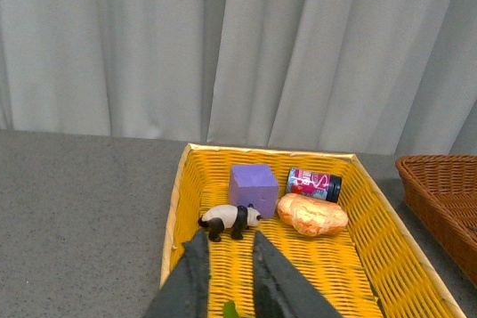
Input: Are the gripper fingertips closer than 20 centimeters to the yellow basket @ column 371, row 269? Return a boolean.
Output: false
